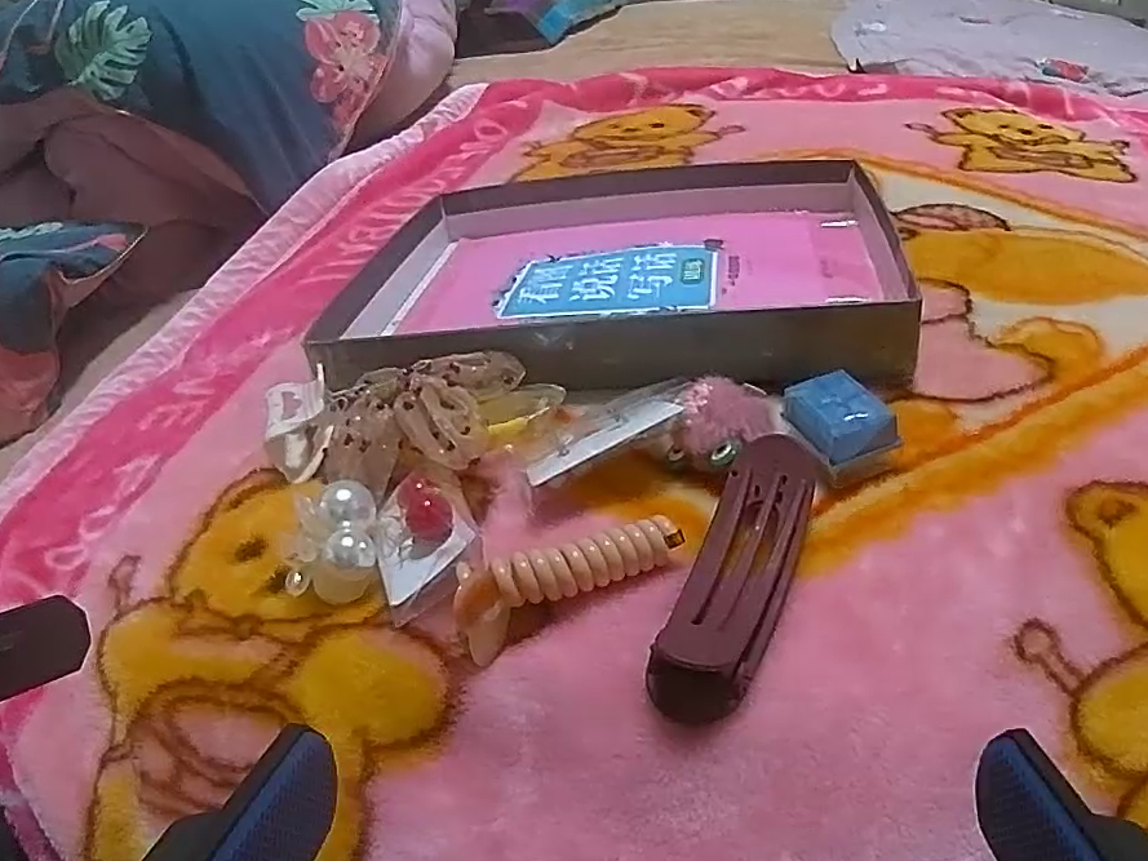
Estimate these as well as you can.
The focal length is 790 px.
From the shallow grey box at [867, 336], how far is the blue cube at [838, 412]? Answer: roughly 66 millimetres
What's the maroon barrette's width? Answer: roughly 32 millimetres
